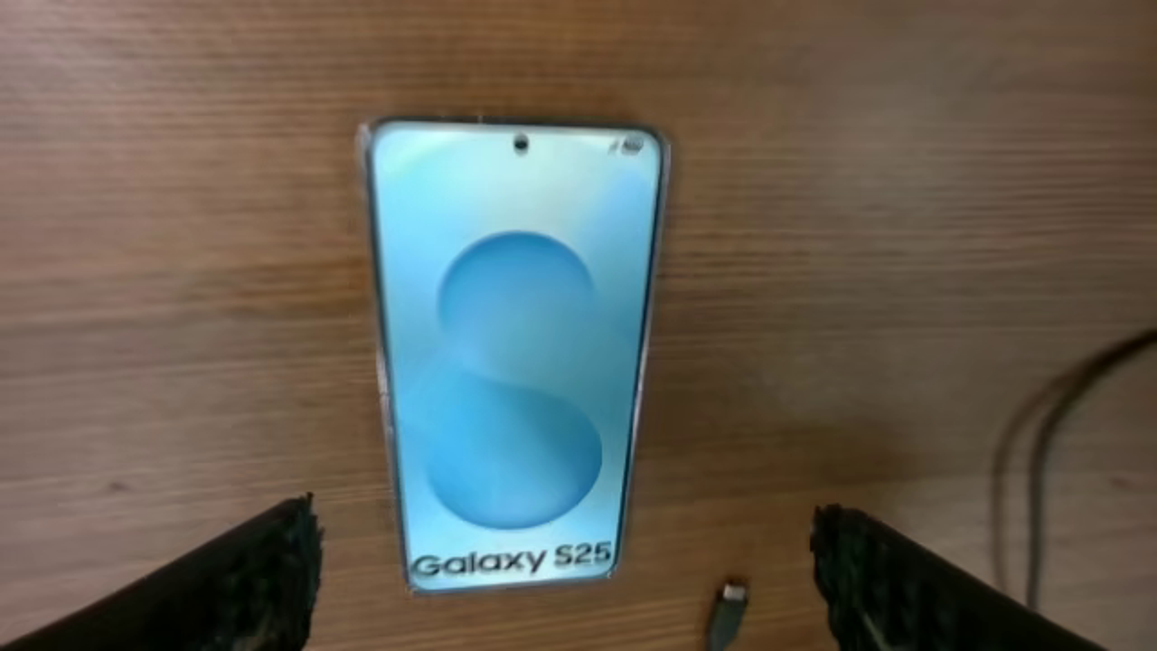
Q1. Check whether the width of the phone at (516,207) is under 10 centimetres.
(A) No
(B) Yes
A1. (B)

